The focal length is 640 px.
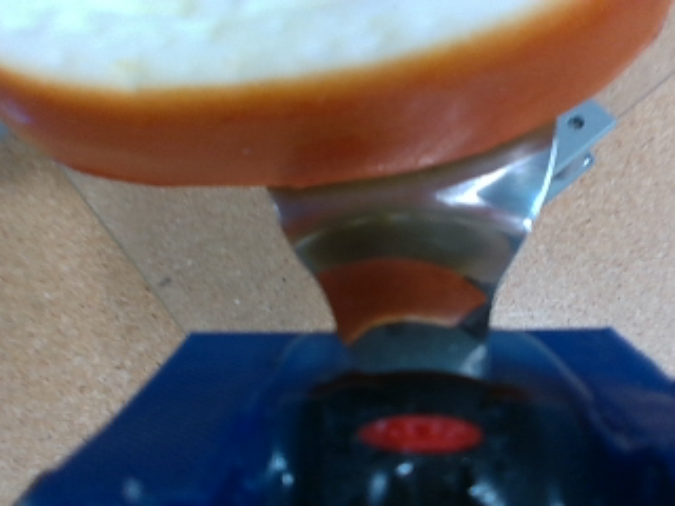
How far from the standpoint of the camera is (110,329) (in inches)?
13.13

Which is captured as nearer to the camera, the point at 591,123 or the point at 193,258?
the point at 591,123

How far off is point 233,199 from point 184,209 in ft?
0.088

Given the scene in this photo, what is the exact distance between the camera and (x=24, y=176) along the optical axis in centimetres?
35.9

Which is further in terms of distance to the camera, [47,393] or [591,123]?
[47,393]

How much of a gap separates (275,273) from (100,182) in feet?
0.364

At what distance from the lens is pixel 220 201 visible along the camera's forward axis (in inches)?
13.71

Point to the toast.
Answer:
(317, 85)

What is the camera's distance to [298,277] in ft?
1.100

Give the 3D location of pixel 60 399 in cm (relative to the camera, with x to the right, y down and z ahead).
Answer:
(-14.5, 7.4, 32.6)

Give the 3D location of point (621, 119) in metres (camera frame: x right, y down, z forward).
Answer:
(0.146, -0.071, 0.348)

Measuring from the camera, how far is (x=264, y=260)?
0.338m

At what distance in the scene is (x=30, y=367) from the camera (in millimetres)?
331

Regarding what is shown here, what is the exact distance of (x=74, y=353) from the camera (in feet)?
1.088

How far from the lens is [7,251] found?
34.8cm

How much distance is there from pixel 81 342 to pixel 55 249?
2.09 inches

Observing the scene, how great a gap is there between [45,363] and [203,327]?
0.270 ft
